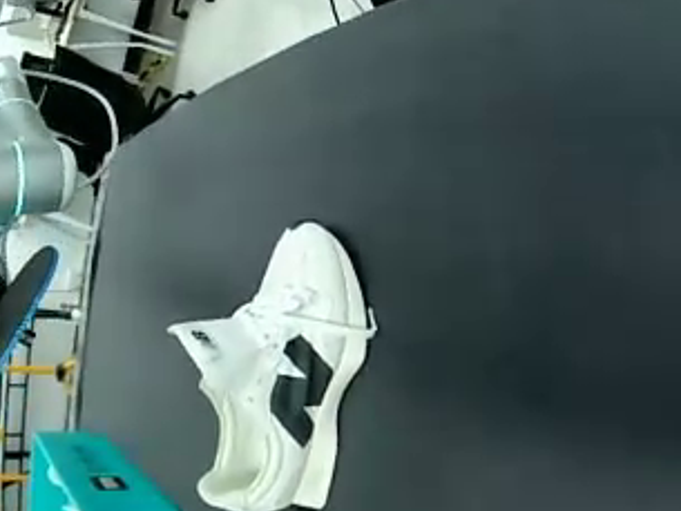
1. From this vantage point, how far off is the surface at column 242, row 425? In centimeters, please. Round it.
Approximately 43 cm.
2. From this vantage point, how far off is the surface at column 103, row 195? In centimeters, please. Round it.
Looks like 110 cm.
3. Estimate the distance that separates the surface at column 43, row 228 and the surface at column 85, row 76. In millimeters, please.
About 1389 mm apart.
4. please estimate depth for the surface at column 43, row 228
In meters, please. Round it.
Depth: 2.91 m.
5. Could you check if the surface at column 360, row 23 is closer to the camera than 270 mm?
No.
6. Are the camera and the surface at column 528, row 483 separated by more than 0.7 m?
No.
